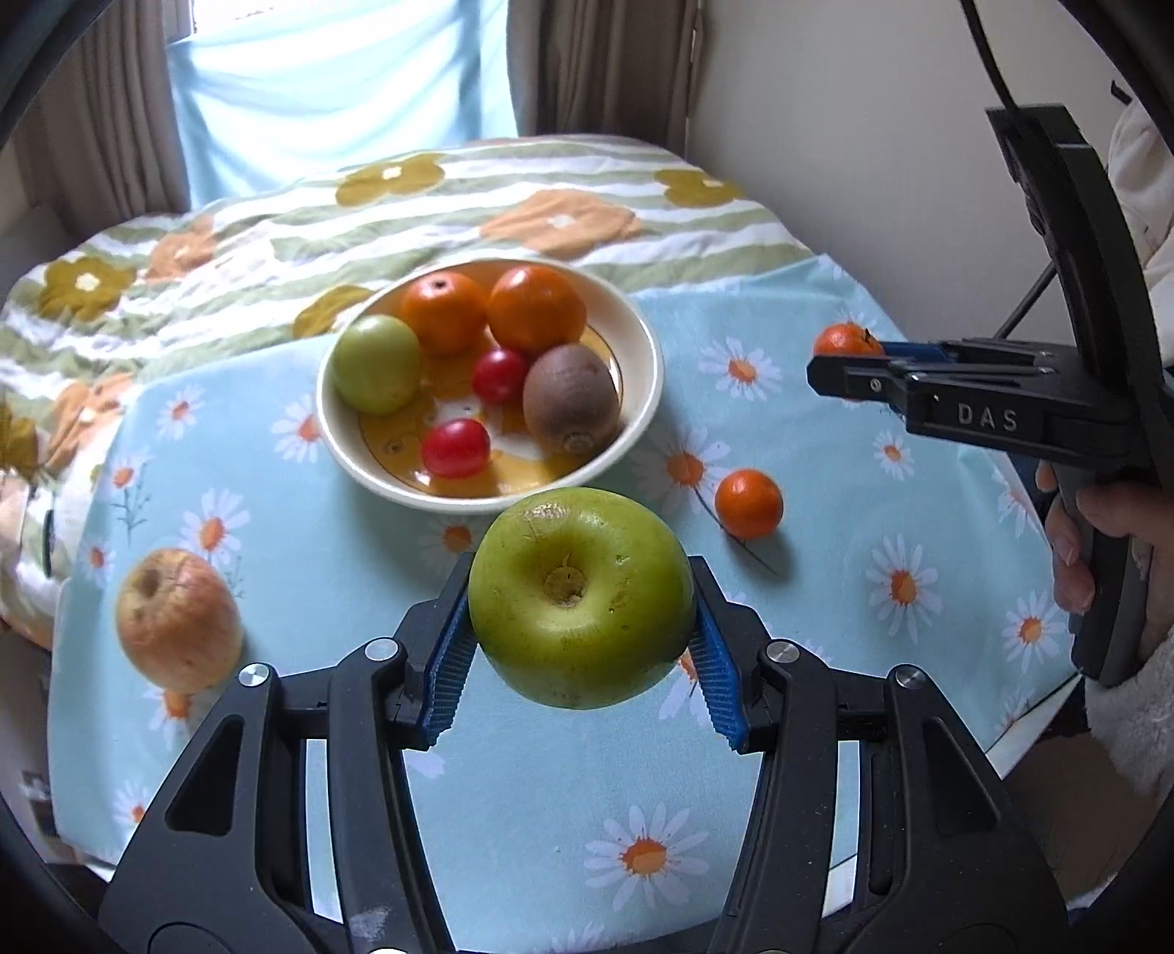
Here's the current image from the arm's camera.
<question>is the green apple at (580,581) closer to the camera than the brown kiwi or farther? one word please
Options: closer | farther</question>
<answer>closer</answer>
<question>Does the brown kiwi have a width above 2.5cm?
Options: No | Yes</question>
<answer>Yes</answer>
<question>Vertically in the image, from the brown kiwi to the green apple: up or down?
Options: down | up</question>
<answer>down</answer>
